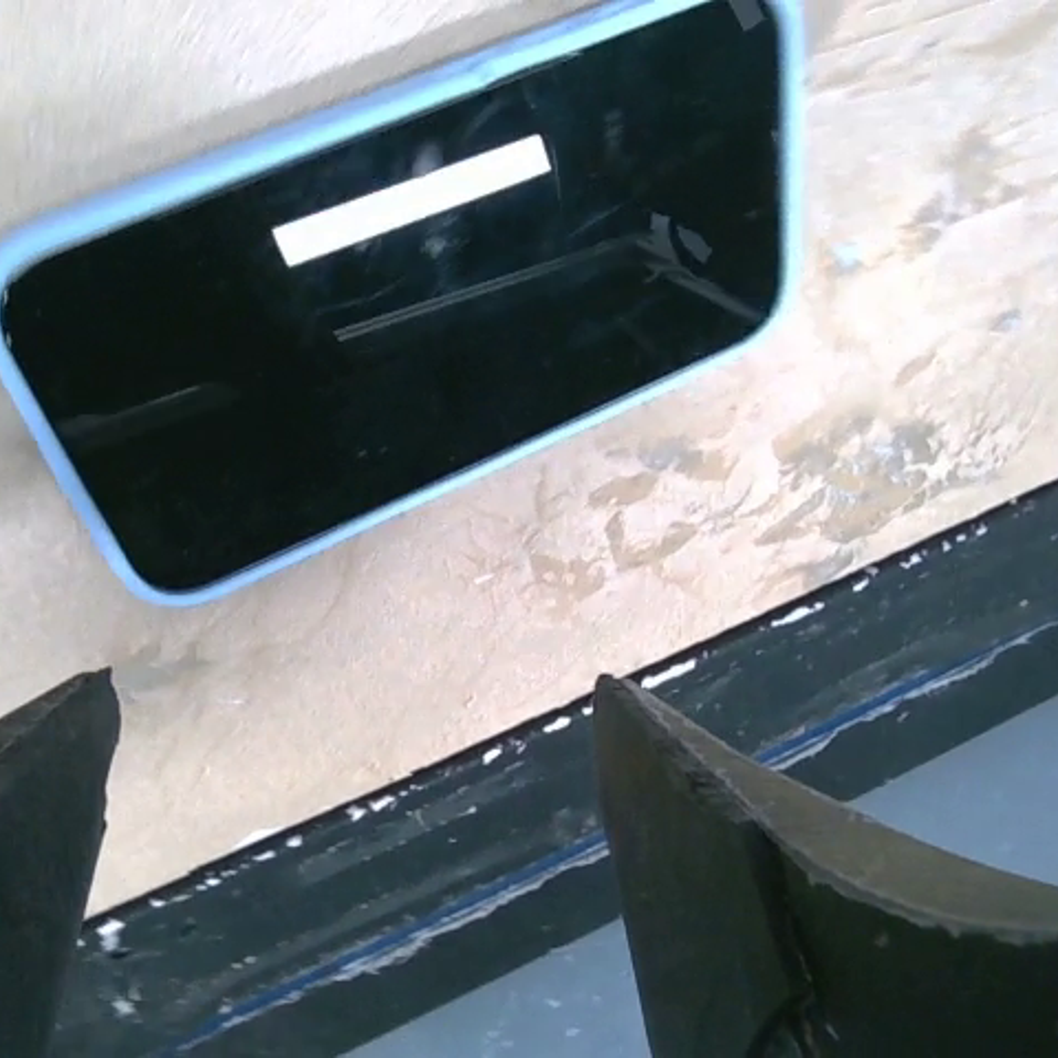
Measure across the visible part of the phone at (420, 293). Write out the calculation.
Physical size ≈ 16.2 cm
Edge pixels: (37, 442), (799, 148)
Size in the image = sqrt((799 - 37)^2 + (442 - 148)^2) = 817 px
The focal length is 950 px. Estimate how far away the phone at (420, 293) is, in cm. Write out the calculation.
Depth = focal length * physical size / size in the image = 950 * 16.2 / 817 = 18.8 cm
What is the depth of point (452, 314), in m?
0.183
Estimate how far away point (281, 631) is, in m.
0.213
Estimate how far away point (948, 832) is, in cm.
40.8
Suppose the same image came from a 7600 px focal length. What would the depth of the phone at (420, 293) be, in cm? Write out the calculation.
Depth = focal length * physical size / size in the image = 7600 * 16.2 / 817 = 150.7 cm
